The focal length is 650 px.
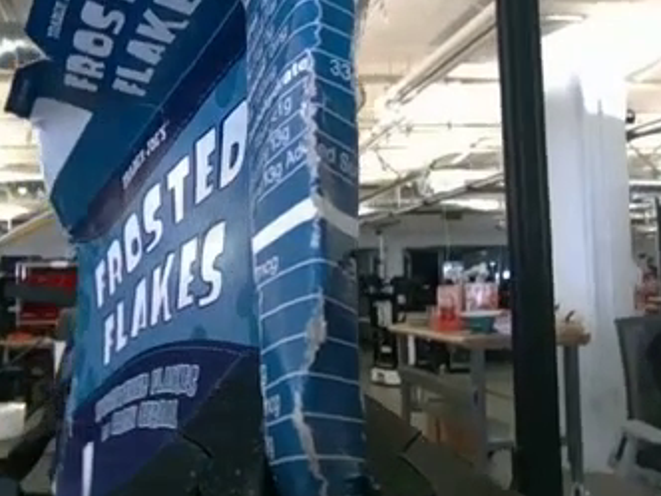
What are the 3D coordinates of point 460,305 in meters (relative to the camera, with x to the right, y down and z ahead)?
(0.788, 0.362, 4.197)

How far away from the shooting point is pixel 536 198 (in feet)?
2.335

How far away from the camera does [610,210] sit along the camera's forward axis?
3994 mm

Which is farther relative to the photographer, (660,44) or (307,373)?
(660,44)

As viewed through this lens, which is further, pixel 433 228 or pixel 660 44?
pixel 433 228

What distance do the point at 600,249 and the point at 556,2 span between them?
4.754 feet

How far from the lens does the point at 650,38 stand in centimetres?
452.5

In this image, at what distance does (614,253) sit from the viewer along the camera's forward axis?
3.943 m

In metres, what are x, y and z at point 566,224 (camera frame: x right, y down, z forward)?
(1.322, -0.133, 3.964)

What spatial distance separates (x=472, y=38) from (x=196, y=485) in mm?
4411

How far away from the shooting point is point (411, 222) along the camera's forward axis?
5.391 metres

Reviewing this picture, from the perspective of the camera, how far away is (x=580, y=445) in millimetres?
3767

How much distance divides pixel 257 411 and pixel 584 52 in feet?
14.434

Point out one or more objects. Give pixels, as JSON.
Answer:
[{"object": "crumpled box", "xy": [235, 279]}]

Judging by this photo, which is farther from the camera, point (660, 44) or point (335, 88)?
point (660, 44)

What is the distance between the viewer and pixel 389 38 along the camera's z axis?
4.441 metres

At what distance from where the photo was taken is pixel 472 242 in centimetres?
531.7

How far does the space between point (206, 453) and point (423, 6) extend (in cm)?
428.0
